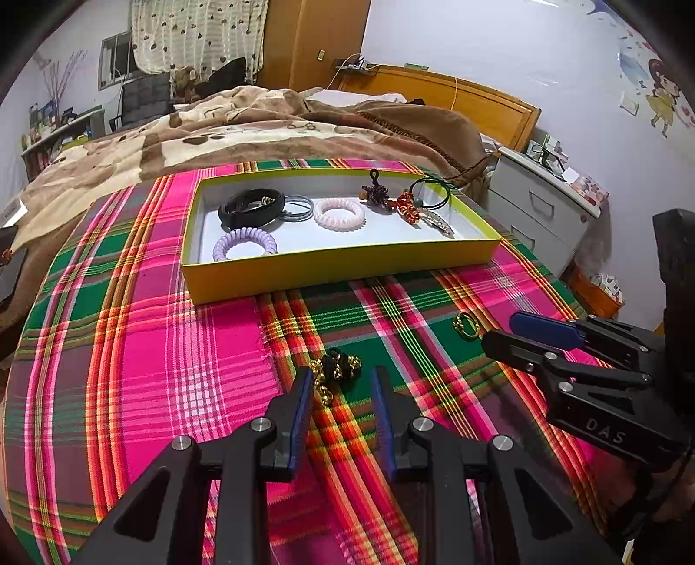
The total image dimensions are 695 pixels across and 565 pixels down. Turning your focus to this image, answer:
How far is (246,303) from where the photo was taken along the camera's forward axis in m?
0.17

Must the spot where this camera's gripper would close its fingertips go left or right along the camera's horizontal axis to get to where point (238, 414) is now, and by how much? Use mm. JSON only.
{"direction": "left", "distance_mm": 54}

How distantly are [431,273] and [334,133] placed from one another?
830mm

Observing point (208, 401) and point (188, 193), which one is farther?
point (188, 193)

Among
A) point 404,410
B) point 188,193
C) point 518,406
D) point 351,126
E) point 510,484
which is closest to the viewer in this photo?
point 510,484

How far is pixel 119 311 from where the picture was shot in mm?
144

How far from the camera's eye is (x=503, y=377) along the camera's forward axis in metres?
0.16

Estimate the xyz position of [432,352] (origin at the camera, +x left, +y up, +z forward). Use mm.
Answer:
(-58, -32, 167)

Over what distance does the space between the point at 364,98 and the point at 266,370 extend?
165.6 centimetres

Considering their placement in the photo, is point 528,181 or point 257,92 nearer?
point 528,181

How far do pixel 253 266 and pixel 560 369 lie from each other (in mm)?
179

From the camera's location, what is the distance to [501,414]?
14.0 centimetres

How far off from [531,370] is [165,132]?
43.03 inches

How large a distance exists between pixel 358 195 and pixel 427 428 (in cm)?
26.7

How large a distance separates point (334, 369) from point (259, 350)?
47 mm

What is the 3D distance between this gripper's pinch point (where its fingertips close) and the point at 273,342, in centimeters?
5.0

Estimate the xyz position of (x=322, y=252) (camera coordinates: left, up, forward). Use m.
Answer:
(0.014, 0.033, 0.166)

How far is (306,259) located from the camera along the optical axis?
0.548 ft

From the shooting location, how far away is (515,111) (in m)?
0.79

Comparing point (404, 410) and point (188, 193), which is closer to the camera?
point (404, 410)

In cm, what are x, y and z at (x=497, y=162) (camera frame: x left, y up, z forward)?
(-52.4, 48.3, 71.0)

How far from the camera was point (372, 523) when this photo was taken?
92mm

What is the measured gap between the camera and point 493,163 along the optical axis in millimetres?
757

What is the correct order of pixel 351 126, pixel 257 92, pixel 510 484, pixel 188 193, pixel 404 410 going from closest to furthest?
pixel 510 484 < pixel 404 410 < pixel 188 193 < pixel 351 126 < pixel 257 92

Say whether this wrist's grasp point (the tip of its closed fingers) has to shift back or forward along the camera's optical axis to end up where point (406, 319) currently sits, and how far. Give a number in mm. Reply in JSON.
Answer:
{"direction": "forward", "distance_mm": 53}

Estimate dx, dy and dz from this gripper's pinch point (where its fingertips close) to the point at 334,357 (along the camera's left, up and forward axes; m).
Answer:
(0.005, 0.006, 0.012)

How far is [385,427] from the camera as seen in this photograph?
0.08 meters
